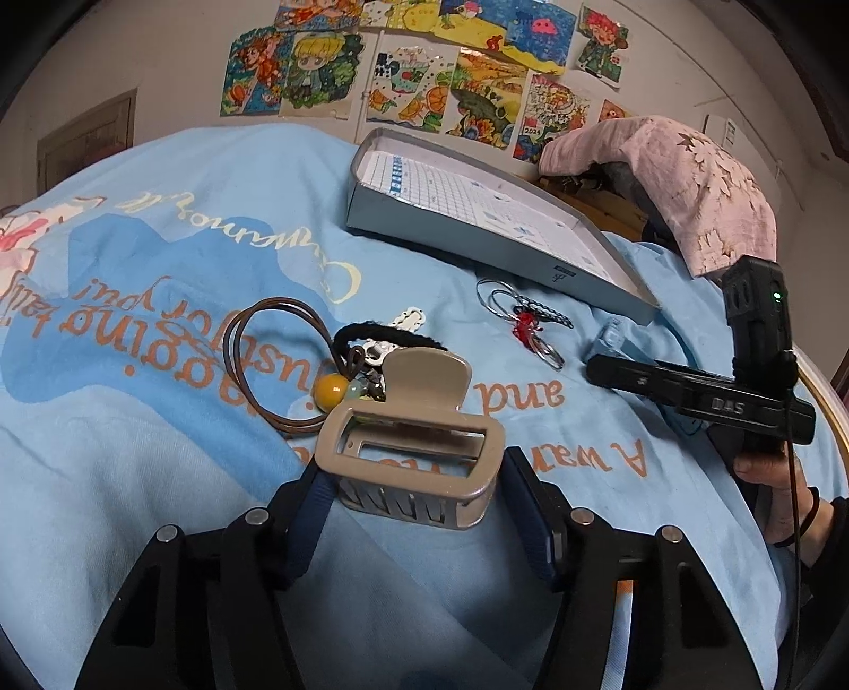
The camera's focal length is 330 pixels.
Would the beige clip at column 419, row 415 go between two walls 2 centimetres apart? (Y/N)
N
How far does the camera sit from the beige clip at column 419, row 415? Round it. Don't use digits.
ten centimetres
